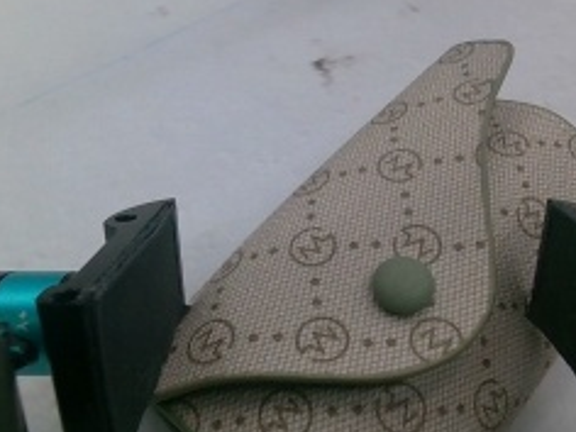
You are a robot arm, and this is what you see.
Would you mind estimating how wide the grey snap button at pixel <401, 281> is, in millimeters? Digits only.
11

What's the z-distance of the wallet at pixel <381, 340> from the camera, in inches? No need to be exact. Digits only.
3

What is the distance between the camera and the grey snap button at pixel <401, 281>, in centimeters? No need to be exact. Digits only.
9

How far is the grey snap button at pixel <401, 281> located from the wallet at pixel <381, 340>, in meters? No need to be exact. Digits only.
0.01

